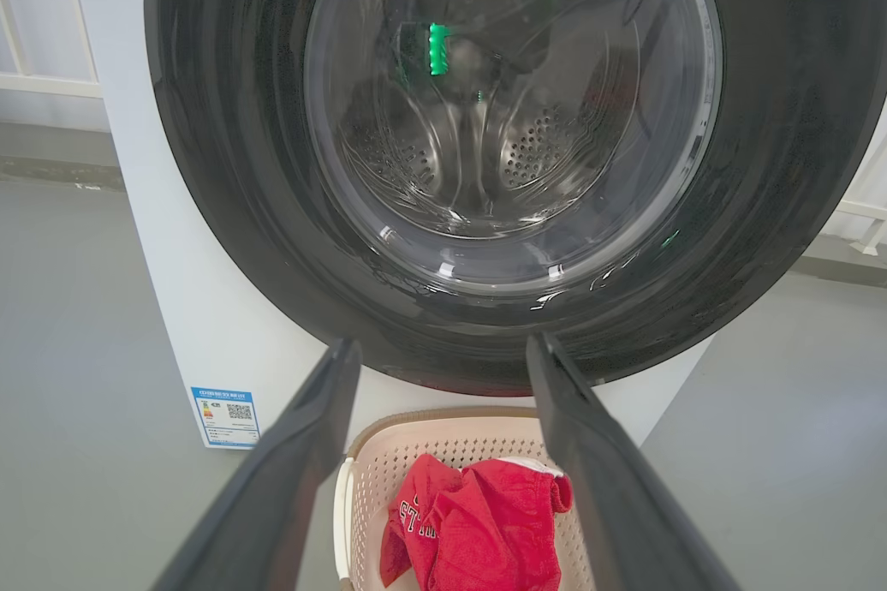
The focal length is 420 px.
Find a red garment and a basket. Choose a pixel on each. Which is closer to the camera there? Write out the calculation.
Red garment: pixel (470, 532), depth ≈ 37.6 cm
Basket: pixel (478, 433), depth ≈ 48.8 cm
Compare the depths: 37.6 < 48.8
Closer to the camera: red garment
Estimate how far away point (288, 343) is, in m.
0.414
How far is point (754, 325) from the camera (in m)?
0.945
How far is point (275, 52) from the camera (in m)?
0.268
